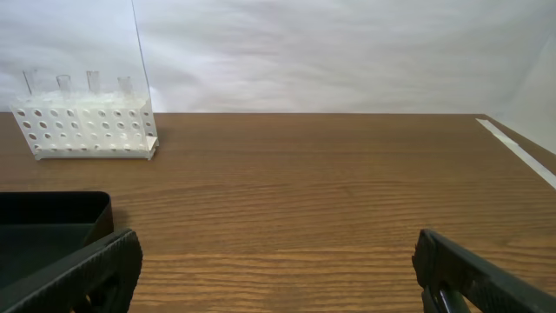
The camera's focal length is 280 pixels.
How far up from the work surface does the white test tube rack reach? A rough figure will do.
0.09 meters.
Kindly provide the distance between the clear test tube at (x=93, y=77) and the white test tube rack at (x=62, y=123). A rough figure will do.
0.19 meters.
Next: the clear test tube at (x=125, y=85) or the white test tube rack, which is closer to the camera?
The white test tube rack.
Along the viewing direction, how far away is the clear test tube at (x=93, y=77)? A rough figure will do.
0.55 meters.
